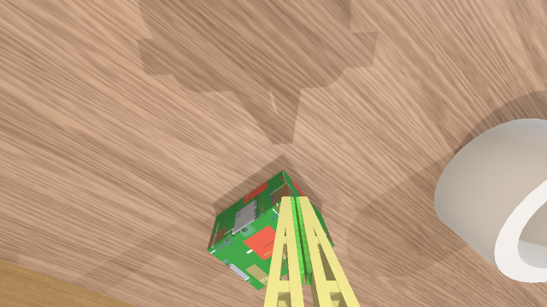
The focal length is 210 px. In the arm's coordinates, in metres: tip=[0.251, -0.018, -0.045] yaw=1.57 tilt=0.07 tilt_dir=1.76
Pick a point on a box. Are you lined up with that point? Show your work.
Box: pixel (255, 230)
Where the gripper would land: (284, 162)
Error right in the picture ≈ -0.021 m
Error up in the picture ≈ -0.029 m
Picture right, in the arm's axes = (cos(yaw), sin(yaw)) = (cos(1.57), sin(1.57)) = (0.001, 1.000)
Picture up, in the arm's axes = (-sin(yaw), cos(yaw)) = (-1.000, 0.001)
Move = error right × picture right + error up × picture up = -0.021 × (0.001, 1.000) + (-0.029) × (-1.000, 0.001) = (0.029, -0.021) m
New position = tip + move = (0.251, -0.018) + (0.029, -0.021) = (0.280, -0.039) m
Length of the move = √(0.029² + (-0.021)²) = 0.036 m
Lined up (within 0.02 m)? 0.036 ≥ 0.02, so no
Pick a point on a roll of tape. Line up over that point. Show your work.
Roll of tape: pixel (501, 197)
Where the gripper would land: (284, 162)
Error right in the picture ≈ 0.124 m
Error up in the picture ≈ -0.007 m
Picture right, in the arm's axes = (cos(yaw), sin(yaw)) = (cos(1.57), sin(1.57)) = (0.001, 1.000)
Picture up, in the arm's axes = (-sin(yaw), cos(yaw)) = (-1.000, 0.001)
Move = error right × picture right + error up × picture up = 0.124 × (0.001, 1.000) + (-0.007) × (-1.000, 0.001) = (0.007, 0.124) m
New position = tip + move = (0.251, -0.018) + (0.007, 0.124) = (0.258, 0.106) m
Length of the move = √(0.007² + 0.124²) = 0.124 m
Lined up before moving (within 0.02 m)? 0.124 ≥ 0.02, so no
